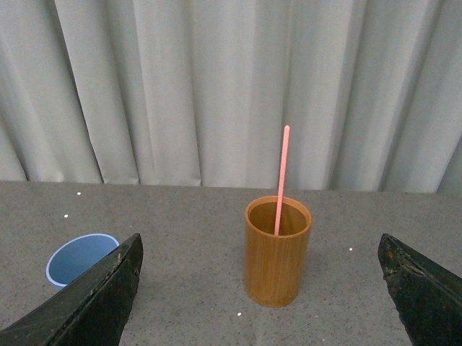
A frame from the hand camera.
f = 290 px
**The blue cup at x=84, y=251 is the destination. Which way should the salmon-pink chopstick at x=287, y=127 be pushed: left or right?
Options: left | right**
left

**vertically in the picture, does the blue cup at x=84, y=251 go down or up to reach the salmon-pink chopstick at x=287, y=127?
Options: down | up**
up

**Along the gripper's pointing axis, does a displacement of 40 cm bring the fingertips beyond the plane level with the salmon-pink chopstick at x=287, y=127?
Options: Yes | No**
Yes

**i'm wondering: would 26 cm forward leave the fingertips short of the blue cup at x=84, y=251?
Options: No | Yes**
No

